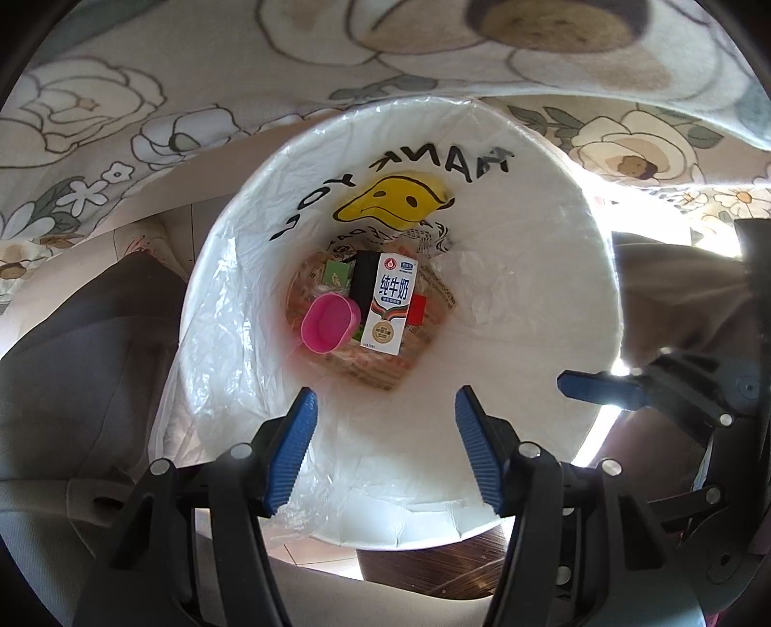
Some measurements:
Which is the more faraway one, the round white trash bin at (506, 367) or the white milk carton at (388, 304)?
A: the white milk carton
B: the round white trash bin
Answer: A
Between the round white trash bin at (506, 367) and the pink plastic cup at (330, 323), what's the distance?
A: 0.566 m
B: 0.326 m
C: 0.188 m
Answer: C
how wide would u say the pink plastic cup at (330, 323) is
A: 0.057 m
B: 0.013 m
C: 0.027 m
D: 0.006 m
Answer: A
